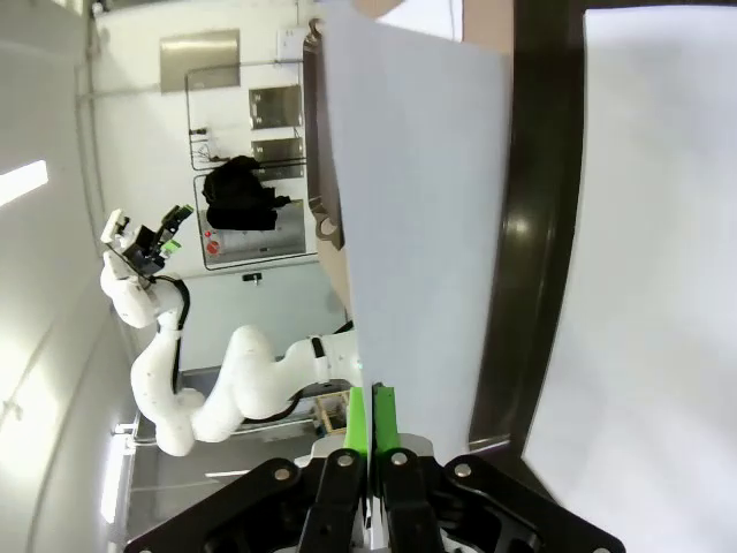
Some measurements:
The straight-line distance between the surface at 592,254 and the surface at 247,100 is 4.30m.
The straight-line distance between the surface at 494,350 and the surface at 103,78 is 4.64m.
The straight-line distance between the surface at 43,258 and the surface at 228,126 is 2.25m.
